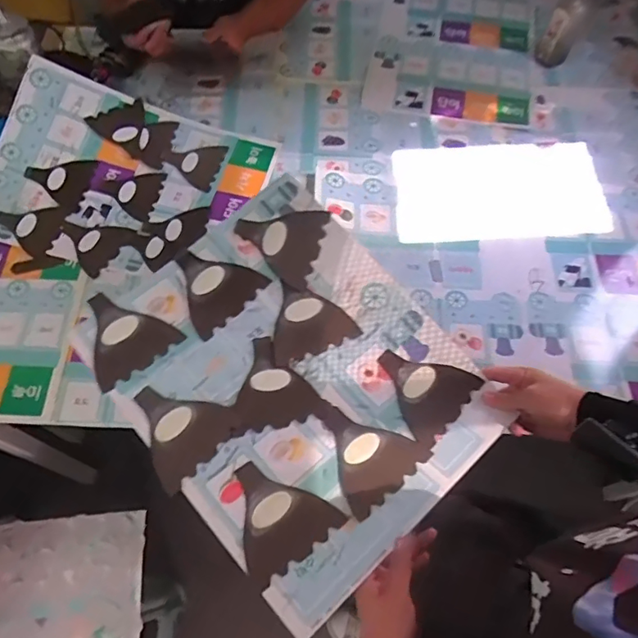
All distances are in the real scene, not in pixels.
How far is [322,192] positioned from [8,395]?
24.53 inches

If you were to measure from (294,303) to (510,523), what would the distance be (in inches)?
14.39

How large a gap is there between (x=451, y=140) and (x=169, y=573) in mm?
1204

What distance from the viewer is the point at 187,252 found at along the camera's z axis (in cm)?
70.2

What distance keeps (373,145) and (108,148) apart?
0.496 metres

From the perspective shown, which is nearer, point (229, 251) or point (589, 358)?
point (229, 251)

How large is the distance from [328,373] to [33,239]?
24.48 inches

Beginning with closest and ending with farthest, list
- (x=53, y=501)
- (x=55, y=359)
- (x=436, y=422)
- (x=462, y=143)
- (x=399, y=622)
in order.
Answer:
(x=399, y=622) < (x=436, y=422) < (x=55, y=359) < (x=462, y=143) < (x=53, y=501)

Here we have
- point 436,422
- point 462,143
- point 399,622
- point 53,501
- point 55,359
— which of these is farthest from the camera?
point 53,501

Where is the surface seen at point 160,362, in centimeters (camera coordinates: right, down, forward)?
(-20.3, 5.6, 66.0)

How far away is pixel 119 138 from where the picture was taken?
98.5 cm

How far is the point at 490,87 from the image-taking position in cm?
97.2

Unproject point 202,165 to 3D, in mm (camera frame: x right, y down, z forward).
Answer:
(-219, -289, 980)

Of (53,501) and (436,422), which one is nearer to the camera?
(436,422)

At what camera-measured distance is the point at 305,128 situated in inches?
40.06

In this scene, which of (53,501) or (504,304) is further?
(53,501)

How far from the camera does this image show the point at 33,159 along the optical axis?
0.953m

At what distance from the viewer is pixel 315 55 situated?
1.020m

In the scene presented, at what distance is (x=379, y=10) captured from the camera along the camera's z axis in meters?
1.012

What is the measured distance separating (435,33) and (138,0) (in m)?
0.547

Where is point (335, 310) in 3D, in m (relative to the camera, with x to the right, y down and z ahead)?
(0.022, -0.011, 0.695)

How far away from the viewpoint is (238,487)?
600 millimetres

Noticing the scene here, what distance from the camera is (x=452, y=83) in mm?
983
